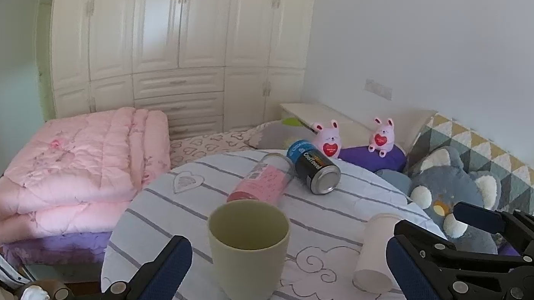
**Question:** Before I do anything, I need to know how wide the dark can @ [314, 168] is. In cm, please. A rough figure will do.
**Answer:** 6 centimetres.

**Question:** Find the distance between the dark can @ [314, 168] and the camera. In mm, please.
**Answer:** 421 millimetres.

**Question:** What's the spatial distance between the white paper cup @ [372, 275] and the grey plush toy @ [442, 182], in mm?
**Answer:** 719 millimetres.

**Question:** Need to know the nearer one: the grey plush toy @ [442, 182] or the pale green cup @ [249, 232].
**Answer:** The pale green cup.

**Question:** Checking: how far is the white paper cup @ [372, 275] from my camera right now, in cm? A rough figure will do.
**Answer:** 25 centimetres.

